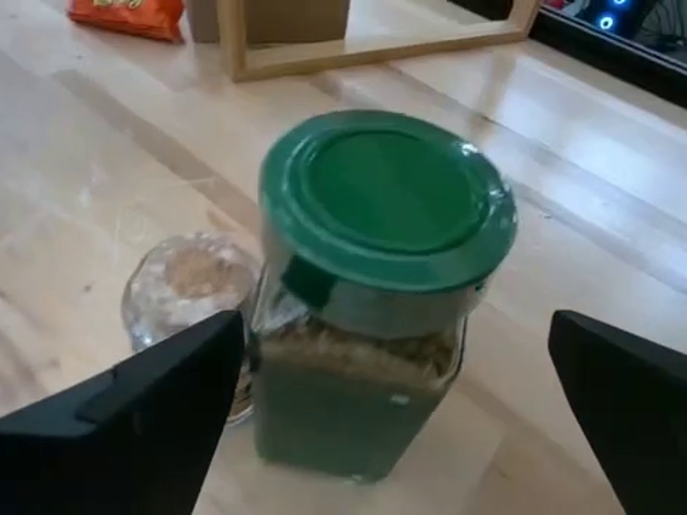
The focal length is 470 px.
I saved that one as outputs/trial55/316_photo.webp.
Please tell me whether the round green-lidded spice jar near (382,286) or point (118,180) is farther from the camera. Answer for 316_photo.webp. point (118,180)
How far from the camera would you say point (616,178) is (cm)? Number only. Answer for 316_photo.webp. 27.3
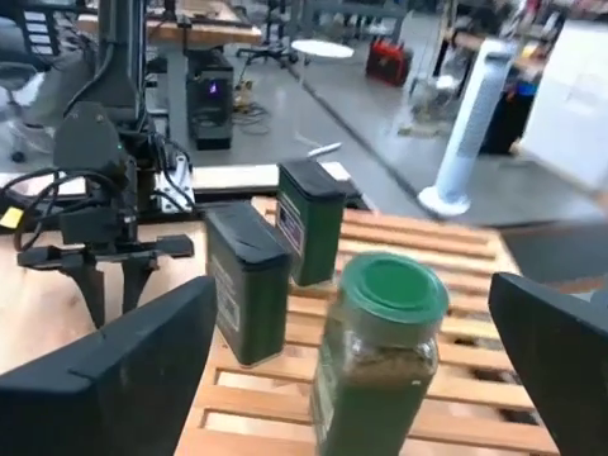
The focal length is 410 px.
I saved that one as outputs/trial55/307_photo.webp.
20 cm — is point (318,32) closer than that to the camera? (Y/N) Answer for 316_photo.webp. N
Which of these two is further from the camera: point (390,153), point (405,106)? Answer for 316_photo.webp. point (405,106)
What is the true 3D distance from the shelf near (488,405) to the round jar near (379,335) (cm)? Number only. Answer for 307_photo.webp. 14.5
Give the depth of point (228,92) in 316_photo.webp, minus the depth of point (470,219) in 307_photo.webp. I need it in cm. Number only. -217.0
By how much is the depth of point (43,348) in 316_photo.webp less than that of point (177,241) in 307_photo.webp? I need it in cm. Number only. 30.3
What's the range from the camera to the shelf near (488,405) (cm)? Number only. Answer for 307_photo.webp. 25.1
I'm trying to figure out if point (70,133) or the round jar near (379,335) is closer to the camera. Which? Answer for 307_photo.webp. round jar near (379,335)
